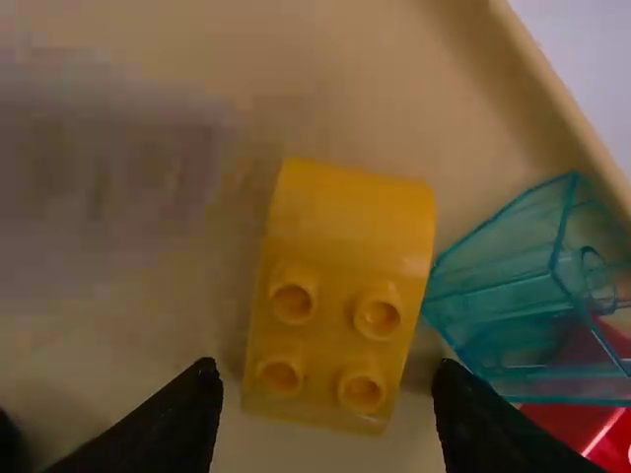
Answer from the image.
For point x=336, y=129 versus point x=439, y=458, closer to the camera is point x=336, y=129.
The camera sees the translucent teal block seen at x=523, y=297 at a depth of 8.0 centimetres.
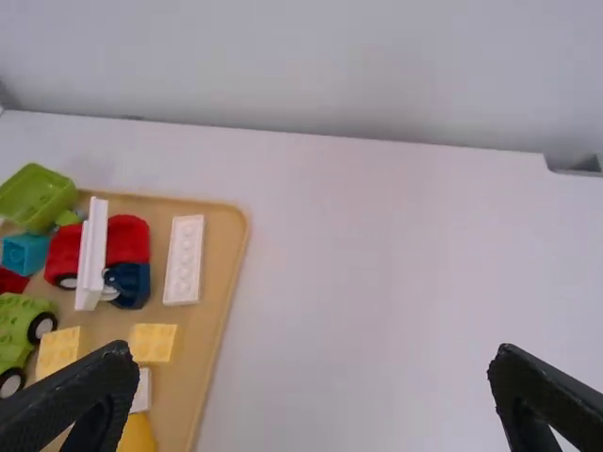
For point x=540, y=369 versus the green open block seen at x=37, y=197, closer to the camera is point x=540, y=369.
The camera sees the flat white plate seen at x=184, y=261 at a depth of 36.0 centimetres.
